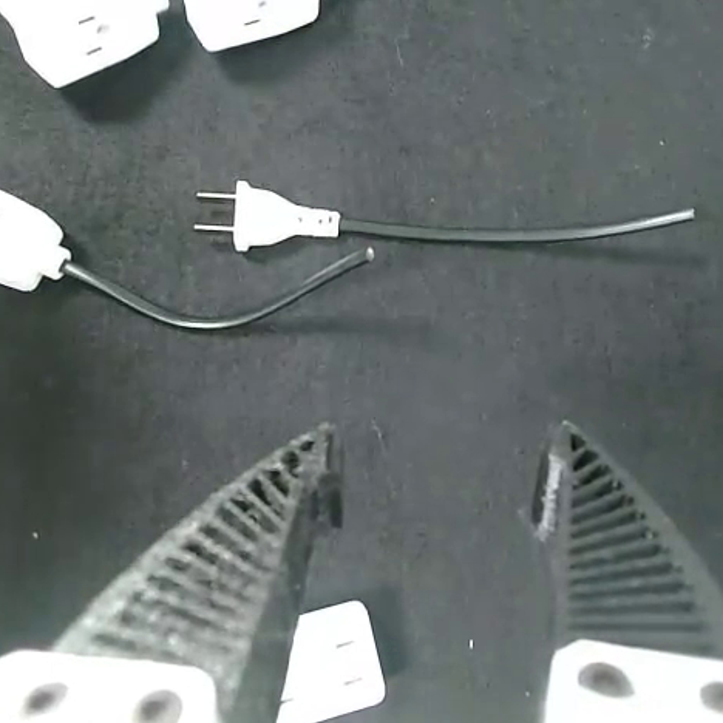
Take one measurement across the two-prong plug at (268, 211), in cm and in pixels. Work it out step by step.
Physical span ~ 2.0 cm
Endpoints: (257, 246), (274, 193)
Apparent span = sqrt((274 - 257)**2 + (246 - 193)**2) = 56 px
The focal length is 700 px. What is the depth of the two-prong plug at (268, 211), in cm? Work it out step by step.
Distance from the camera = focal length * physical span / apparent span = 700 * 2.0 / 56 = 25.0 cm
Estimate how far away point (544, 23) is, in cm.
28.2
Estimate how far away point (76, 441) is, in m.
0.247
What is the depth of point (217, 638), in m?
0.084
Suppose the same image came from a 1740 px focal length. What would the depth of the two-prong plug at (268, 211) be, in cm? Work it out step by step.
Distance from the camera = focal length * physical span / apparent span = 1740 * 2.0 / 56 = 62.1 cm
